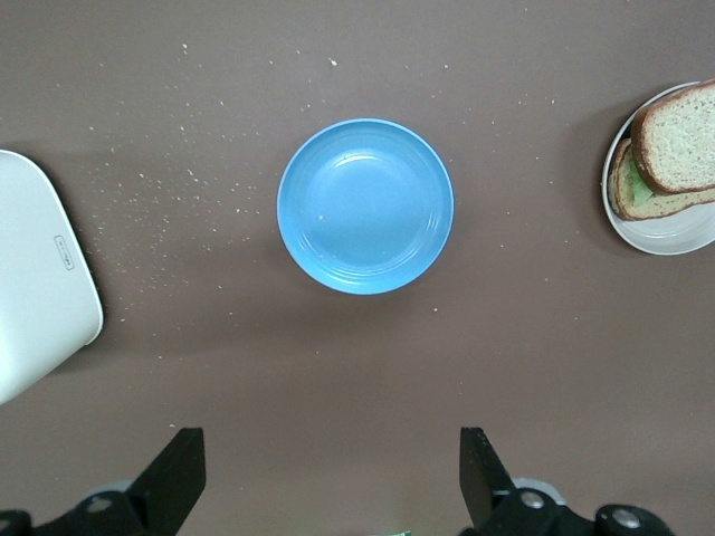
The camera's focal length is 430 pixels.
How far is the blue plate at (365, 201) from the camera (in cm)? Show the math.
Actual size ≈ 19.8 cm
Edge pixels: (326, 285), (404, 128)
Size in pixels = sqrt((404 - 326)^2 + (285 - 128)^2) = 175 px
Depth = focal length * actual size / size in pixels = 430 * 19.8 / 175 = 48.7 cm
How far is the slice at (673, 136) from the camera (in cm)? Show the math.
Actual size ≈ 10.1 cm
Edge pixels: (673, 94), (673, 192)
Size in pixels = 192 - 94 = 98 px
Depth = focal length * actual size / size in pixels = 430 * 10.1 / 98 = 44.3 cm
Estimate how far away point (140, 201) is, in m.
0.490
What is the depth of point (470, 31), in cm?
46.5
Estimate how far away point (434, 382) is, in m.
0.585
